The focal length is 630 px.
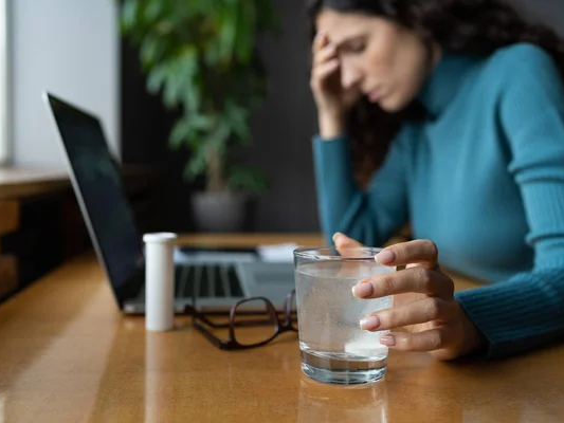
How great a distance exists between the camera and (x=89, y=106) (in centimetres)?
254

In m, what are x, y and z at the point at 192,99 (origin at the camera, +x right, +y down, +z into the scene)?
(-0.42, -0.52, 2.94)

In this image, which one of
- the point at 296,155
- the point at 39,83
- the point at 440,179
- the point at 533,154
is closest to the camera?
the point at 533,154

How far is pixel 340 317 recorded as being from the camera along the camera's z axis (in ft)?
1.70

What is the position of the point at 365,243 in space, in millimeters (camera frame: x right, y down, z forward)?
(205, 79, 1531)

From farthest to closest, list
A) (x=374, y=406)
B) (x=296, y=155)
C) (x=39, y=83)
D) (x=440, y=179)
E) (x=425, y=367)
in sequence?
(x=296, y=155) > (x=39, y=83) > (x=440, y=179) > (x=425, y=367) > (x=374, y=406)

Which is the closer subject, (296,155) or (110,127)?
(110,127)

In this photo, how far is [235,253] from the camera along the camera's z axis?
1.29 metres

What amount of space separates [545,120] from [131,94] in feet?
8.21

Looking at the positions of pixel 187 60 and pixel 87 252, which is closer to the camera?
pixel 87 252

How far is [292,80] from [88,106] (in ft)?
4.78

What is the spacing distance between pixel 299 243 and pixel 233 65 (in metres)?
1.77

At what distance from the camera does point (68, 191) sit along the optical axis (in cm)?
153

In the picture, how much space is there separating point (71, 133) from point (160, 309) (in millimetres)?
276

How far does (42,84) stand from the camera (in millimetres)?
2487

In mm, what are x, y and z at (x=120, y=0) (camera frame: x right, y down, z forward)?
(-713, -930, 2768)

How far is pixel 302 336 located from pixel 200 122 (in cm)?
258

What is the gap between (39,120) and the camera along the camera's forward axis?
2469 mm

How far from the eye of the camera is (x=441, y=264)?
1.27 meters

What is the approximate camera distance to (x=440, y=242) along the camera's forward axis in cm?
130

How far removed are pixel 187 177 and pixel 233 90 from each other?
63 cm

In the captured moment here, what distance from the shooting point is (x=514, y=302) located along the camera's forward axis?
2.17ft

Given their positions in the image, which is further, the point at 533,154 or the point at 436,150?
the point at 436,150
